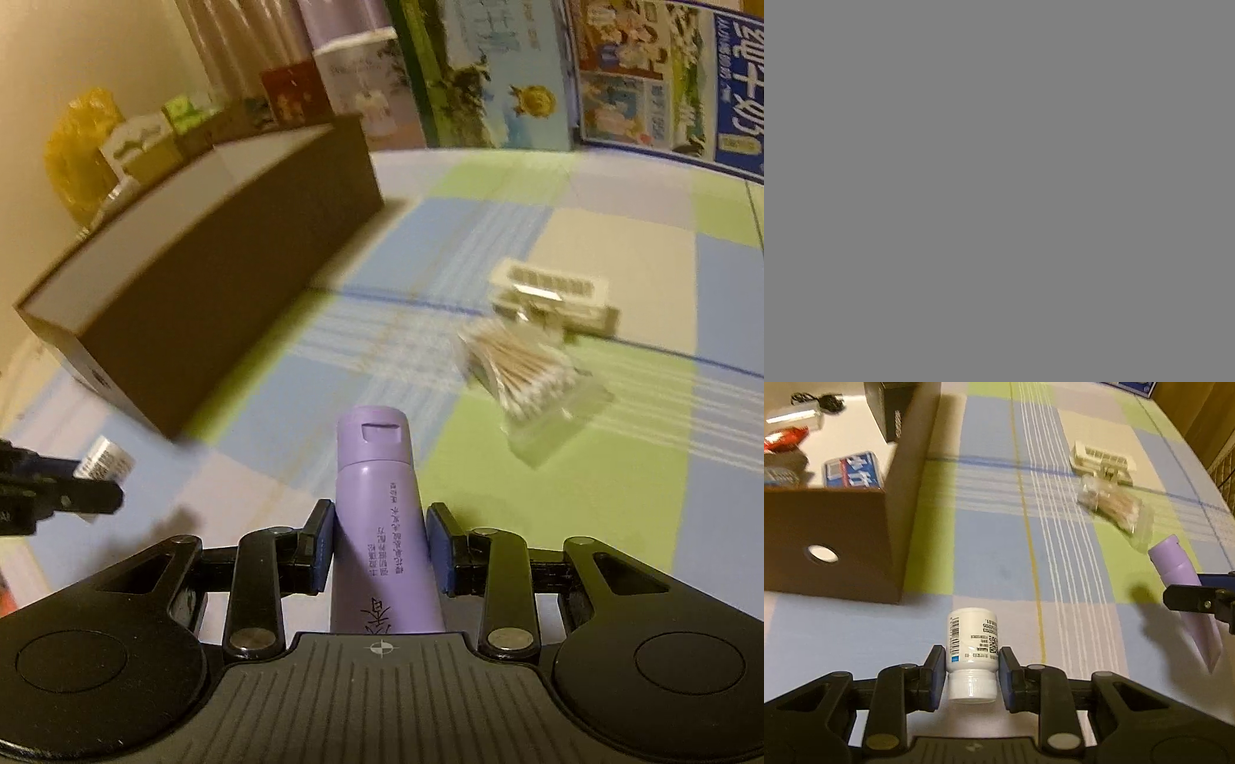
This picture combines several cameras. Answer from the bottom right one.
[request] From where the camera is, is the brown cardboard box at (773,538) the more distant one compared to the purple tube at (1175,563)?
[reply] No.
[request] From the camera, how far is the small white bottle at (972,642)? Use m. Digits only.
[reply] 0.144
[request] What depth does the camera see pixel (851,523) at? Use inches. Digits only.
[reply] 5.8
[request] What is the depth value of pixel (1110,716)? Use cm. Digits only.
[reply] 7.2
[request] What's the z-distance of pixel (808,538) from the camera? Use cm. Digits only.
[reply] 15.5
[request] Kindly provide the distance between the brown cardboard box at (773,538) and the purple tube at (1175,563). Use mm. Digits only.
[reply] 275
